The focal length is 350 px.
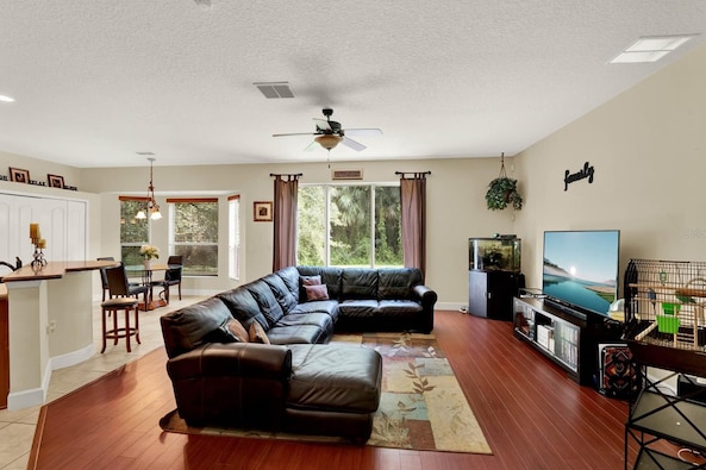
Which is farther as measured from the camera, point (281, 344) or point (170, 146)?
point (170, 146)

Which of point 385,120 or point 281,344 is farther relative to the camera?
point 385,120

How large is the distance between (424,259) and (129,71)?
4.84 metres

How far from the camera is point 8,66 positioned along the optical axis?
2.73 metres

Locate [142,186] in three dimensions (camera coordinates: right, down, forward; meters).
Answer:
(-4.23, -0.98, 6.95)

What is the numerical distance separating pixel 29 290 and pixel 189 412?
69.9 inches

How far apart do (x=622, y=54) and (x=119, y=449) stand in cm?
448

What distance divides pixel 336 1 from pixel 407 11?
44 centimetres

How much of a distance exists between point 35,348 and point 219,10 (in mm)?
3057

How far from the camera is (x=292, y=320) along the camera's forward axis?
3891 mm

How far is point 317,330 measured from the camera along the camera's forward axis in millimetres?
3611

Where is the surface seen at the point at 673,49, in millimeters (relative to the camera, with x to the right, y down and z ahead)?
(2326, -1351, 2604)

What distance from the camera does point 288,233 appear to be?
642cm

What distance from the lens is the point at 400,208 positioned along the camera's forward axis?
6.37 meters

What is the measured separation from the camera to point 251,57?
267cm

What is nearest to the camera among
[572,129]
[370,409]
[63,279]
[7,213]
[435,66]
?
[370,409]

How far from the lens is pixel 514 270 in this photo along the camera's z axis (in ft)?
18.4

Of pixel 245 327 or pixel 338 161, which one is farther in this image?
pixel 338 161

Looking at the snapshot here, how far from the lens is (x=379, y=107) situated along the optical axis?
374cm

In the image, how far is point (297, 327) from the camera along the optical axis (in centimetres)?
360

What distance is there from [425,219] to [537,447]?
4.24 meters

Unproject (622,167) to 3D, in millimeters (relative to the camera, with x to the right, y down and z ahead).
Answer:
(2571, -650, 3422)

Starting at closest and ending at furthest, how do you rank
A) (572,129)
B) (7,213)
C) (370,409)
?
1. (370,409)
2. (572,129)
3. (7,213)
